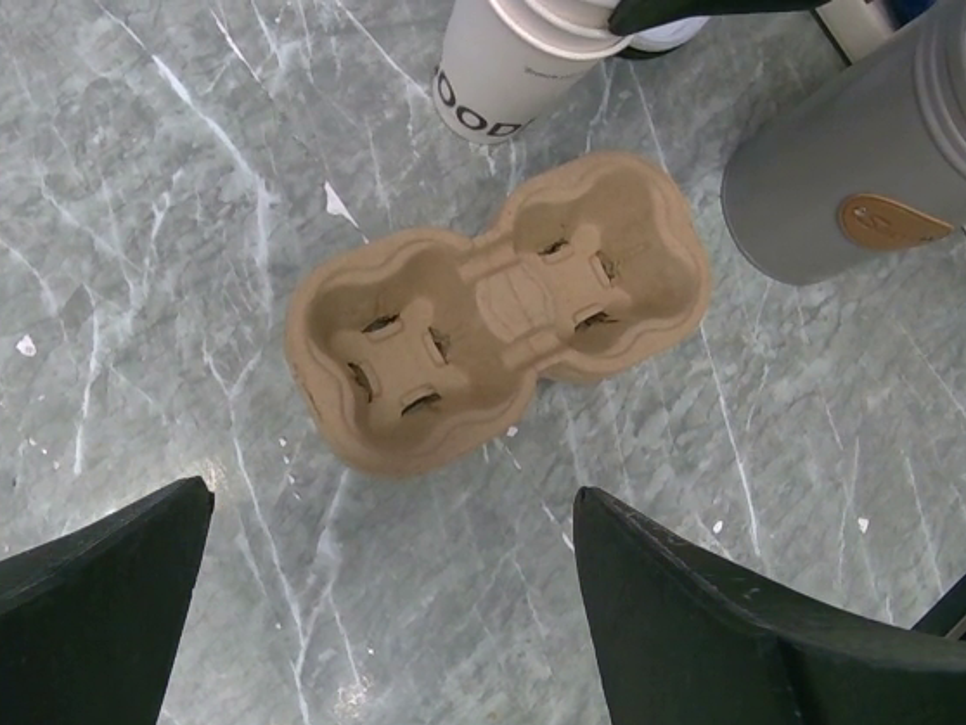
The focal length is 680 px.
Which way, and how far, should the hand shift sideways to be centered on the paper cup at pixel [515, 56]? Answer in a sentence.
I need to move sideways to line up with the paper cup at pixel [515, 56], and the move is 0.048 meters to the right.
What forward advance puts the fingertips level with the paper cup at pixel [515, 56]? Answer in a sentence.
The axial distance from the jaws to the paper cup at pixel [515, 56] is 0.241 meters.
